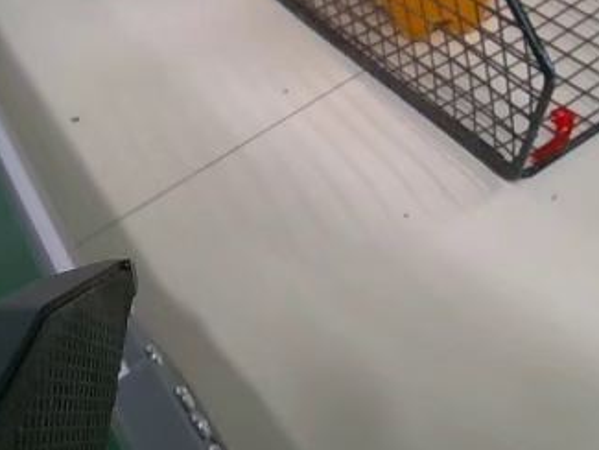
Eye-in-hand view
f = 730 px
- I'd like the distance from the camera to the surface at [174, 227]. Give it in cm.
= 32.8
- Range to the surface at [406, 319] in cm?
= 26.2
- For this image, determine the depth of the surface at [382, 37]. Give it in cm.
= 36.7
